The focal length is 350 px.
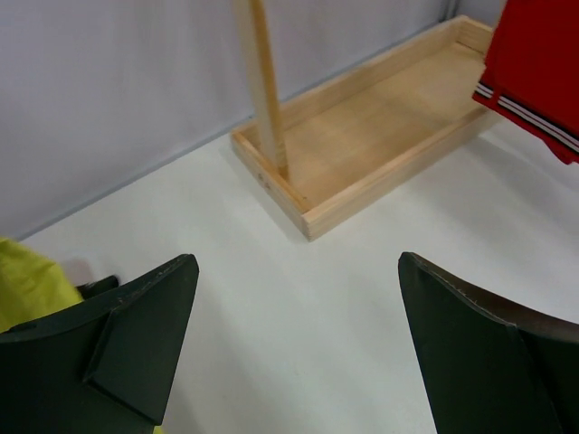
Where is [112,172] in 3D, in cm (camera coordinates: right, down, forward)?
(-31.6, -7.9, 61.2)

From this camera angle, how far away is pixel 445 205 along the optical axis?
523 millimetres

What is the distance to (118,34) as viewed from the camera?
486 mm

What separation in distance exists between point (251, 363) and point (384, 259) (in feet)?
0.716

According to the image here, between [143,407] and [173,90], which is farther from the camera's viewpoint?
[173,90]

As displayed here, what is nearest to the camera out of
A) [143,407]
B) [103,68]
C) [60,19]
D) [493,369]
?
[493,369]

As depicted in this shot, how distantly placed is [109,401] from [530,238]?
0.539m

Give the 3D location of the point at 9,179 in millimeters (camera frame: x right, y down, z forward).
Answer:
(-423, -57, 519)

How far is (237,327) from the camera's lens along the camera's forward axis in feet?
1.461

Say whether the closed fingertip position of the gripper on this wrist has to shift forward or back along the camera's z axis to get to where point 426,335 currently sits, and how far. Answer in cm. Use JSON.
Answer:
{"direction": "back", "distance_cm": 3.1}

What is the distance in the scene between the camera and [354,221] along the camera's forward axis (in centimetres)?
52.3

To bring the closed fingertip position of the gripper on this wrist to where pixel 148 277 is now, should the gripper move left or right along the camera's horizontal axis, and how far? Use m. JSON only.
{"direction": "left", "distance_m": 0.048}

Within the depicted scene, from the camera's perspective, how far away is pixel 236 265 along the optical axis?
0.498m

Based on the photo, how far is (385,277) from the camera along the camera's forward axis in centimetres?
46.6

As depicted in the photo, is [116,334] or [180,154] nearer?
[116,334]

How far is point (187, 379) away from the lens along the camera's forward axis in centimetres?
41.5

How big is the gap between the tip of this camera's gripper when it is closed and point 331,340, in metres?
0.307

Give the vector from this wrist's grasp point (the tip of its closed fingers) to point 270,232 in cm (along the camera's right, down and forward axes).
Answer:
(-3.7, 0.3, 37.6)

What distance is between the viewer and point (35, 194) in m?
0.556

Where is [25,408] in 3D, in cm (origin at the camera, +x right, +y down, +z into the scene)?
(-4.7, 3.4, 6.2)

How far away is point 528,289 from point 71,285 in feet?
1.640

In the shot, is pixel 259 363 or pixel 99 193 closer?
pixel 259 363

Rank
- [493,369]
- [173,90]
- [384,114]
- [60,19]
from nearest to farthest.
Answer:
[493,369], [60,19], [173,90], [384,114]

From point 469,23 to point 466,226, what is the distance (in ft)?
1.607

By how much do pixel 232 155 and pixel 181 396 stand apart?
389mm

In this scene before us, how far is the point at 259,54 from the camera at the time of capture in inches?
14.55

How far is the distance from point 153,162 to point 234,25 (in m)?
0.276
